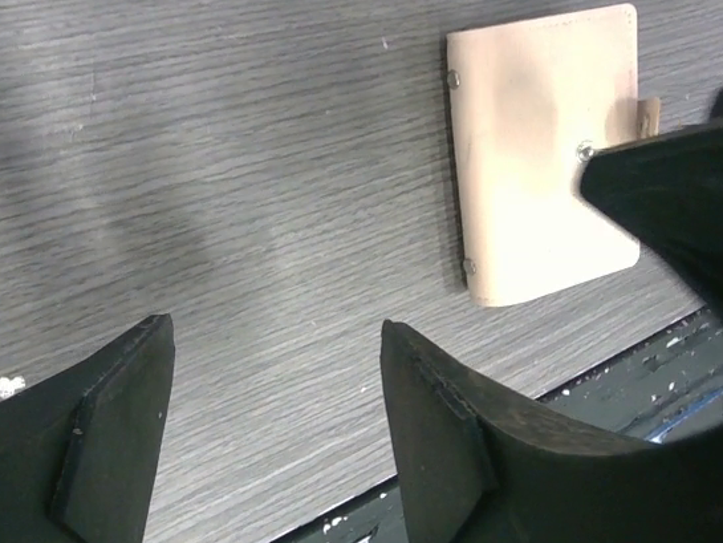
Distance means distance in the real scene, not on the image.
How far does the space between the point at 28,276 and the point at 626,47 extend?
0.745ft

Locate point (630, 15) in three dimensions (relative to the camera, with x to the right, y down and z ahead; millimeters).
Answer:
(100, -97, 227)

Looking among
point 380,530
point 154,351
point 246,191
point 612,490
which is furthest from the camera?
point 380,530

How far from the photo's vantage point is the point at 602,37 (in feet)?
0.735

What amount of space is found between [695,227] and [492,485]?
99 mm

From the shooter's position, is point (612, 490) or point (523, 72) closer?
point (612, 490)

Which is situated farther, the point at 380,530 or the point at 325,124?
the point at 380,530

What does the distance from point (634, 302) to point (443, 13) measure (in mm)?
193

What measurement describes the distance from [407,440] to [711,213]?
8.5 centimetres

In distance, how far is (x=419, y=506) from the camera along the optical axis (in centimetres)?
11.0

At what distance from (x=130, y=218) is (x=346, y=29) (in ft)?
0.315

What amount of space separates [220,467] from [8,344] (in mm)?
87

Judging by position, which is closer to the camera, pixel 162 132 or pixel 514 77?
pixel 162 132

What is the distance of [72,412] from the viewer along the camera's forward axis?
0.080 meters

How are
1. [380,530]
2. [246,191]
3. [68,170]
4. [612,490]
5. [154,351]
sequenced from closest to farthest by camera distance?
[612,490]
[154,351]
[68,170]
[246,191]
[380,530]

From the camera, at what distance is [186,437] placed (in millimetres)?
193

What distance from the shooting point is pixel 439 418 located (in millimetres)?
95

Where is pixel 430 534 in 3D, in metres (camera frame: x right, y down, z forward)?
(0.011, 0.045, 0.102)

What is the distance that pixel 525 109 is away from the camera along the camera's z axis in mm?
219

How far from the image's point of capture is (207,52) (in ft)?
0.551

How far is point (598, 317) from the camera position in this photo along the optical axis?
1.015 ft

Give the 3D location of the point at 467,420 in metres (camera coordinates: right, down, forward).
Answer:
(0.015, 0.021, 0.084)

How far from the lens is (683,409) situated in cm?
37.6
